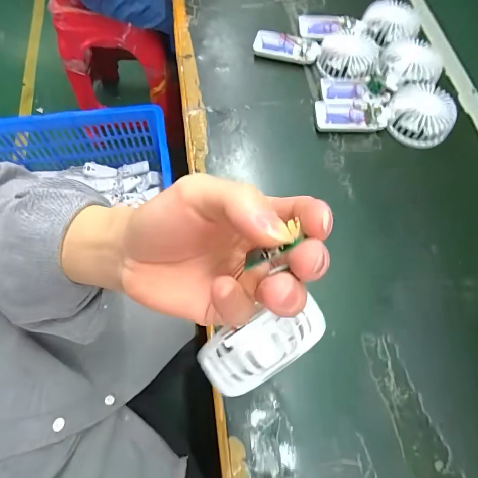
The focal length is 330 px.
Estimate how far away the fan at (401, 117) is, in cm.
45.7
